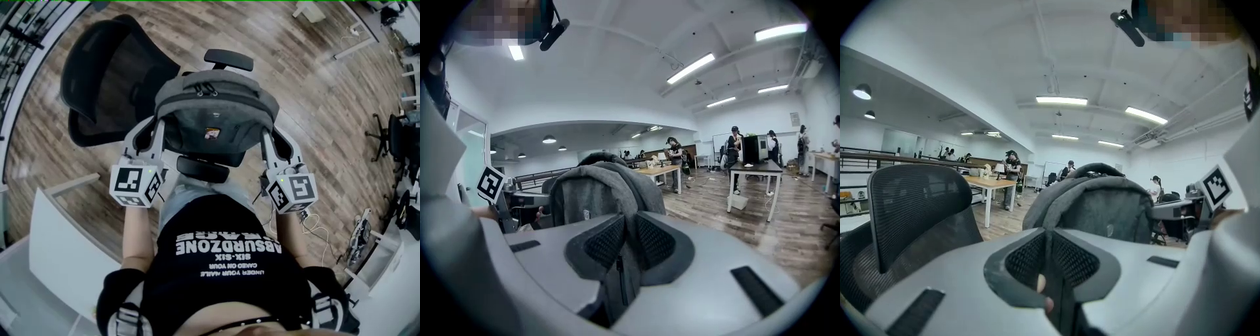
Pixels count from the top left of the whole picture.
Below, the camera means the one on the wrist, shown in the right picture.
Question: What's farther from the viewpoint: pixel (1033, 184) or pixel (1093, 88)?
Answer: Pixel (1033, 184) is more distant.

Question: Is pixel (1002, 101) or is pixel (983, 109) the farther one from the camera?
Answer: Pixel (1002, 101).

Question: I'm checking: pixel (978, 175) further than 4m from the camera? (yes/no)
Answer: no

